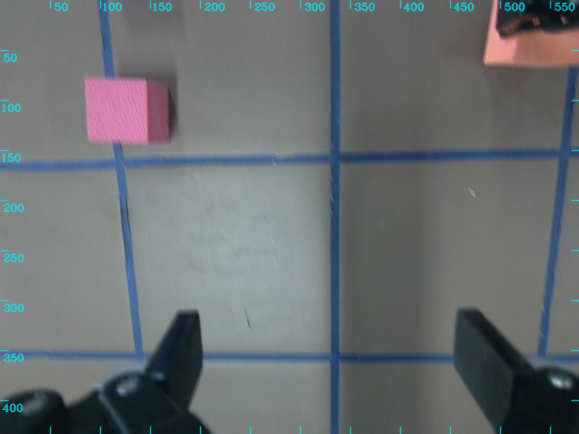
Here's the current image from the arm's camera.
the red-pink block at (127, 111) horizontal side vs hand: Left
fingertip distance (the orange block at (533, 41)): 34.0 cm
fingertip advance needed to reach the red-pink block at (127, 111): 26.1 cm
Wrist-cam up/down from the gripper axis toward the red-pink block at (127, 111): Up
